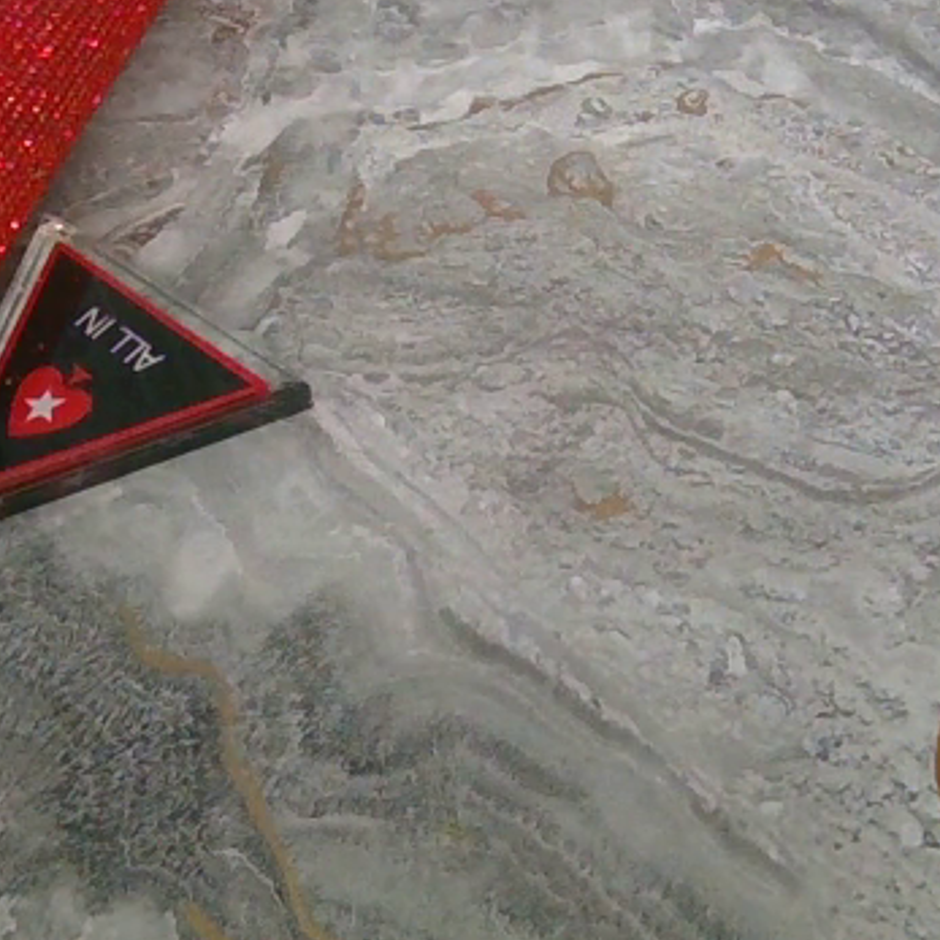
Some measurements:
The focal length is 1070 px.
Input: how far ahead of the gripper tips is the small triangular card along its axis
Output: Around 96 mm
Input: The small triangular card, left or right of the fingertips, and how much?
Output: Left by 53 mm
